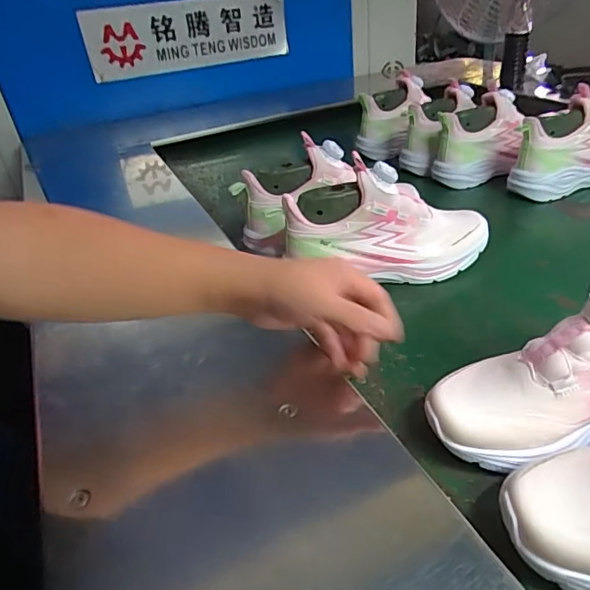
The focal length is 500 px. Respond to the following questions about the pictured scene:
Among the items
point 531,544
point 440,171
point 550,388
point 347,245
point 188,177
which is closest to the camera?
point 531,544

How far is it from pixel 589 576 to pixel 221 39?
1.294 m

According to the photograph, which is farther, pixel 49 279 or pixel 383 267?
pixel 383 267

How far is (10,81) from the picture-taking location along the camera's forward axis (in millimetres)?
1122

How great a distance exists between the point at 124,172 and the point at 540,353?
115.5 centimetres

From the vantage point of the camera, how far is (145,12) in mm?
1150

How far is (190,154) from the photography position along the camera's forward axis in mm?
1108

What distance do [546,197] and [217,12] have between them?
0.903 m

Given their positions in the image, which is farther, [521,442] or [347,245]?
[347,245]

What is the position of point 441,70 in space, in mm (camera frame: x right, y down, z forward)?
(421, -640, 1426)

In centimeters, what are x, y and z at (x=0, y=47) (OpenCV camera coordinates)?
(-60.3, -51.0, 108.5)

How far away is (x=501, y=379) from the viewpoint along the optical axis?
1.186 ft

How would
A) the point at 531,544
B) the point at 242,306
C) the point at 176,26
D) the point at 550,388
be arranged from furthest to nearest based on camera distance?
1. the point at 176,26
2. the point at 242,306
3. the point at 550,388
4. the point at 531,544

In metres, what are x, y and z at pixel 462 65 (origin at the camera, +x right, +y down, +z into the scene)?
(0.500, -0.676, 1.473)

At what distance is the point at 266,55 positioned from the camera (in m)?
1.317

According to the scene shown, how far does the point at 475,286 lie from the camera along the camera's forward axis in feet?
1.914

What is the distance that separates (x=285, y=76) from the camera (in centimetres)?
133.0

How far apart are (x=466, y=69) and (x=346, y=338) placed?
4.343ft

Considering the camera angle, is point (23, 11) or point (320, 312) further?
point (23, 11)

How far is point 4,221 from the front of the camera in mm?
353

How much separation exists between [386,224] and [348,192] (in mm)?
54

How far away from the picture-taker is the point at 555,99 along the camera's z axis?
3.708 ft

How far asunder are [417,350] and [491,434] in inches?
5.65
